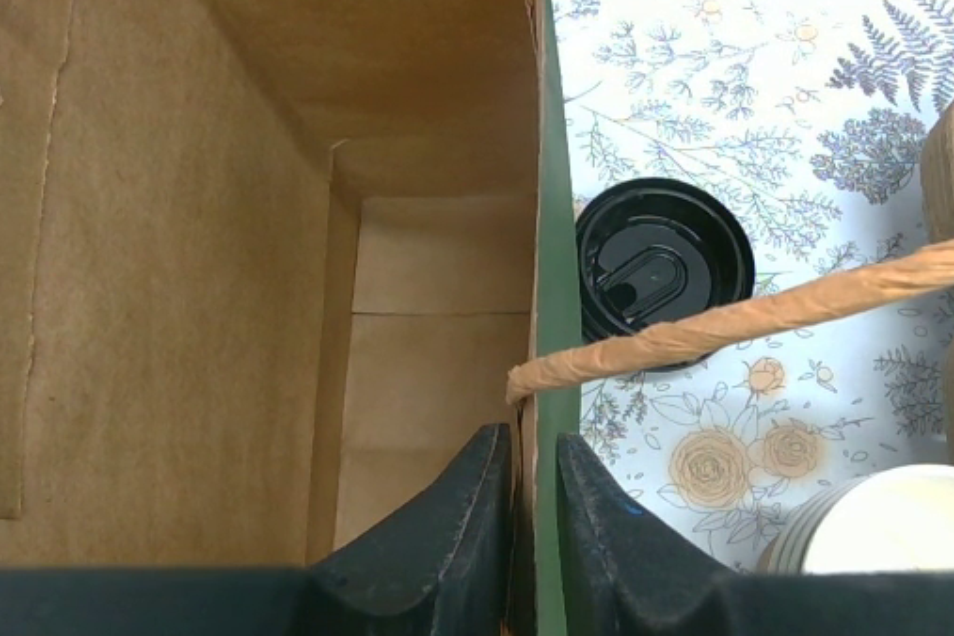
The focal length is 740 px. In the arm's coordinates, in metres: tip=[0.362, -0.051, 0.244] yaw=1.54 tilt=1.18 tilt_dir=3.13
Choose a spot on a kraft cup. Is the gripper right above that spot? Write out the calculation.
Kraft cup: pixel (915, 516)
Going straight down, the gripper lands at: (531, 447)
Offset right in the image ~ 0.119 m
Offset up in the image ~ -0.004 m
Image right, in the arm's axes = (cos(yaw), sin(yaw)) = (cos(1.54), sin(1.54)) = (0.031, 1.000)
Image up, in the arm's axes = (-sin(yaw), cos(yaw)) = (-1.000, 0.031)
Move = offset right * image right + offset up * image up = 0.119 * (0.031, 1.000) + (-0.004) * (-1.000, 0.031) = (0.008, 0.119) m
Goal = tip + move = (0.362, -0.051) + (0.008, 0.119) = (0.370, 0.068) m
Distance to move = sqrt(0.008**2 + 0.119**2) = 0.119 m
Lined up (within 0.02 m)? 0.119 >= 0.02, so no
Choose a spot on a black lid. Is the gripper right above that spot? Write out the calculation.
Black lid: pixel (663, 249)
Going straight down, the gripper lands at: (531, 447)
Offset right in the image ~ 0.055 m
Offset up in the image ~ 0.134 m
Image right, in the arm's axes = (cos(yaw), sin(yaw)) = (cos(1.54), sin(1.54)) = (0.031, 1.000)
Image up, in the arm's axes = (-sin(yaw), cos(yaw)) = (-1.000, 0.031)
Move = offset right * image right + offset up * image up = 0.055 * (0.031, 1.000) + 0.134 * (-1.000, 0.031) = (-0.132, 0.059) m
Goal = tip + move = (0.362, -0.051) + (-0.132, 0.059) = (0.230, 0.008) m
Distance to move = sqrt((-0.132)**2 + 0.059**2) = 0.145 m
Lined up (within 0.02 m)? 0.145 >= 0.02, so no
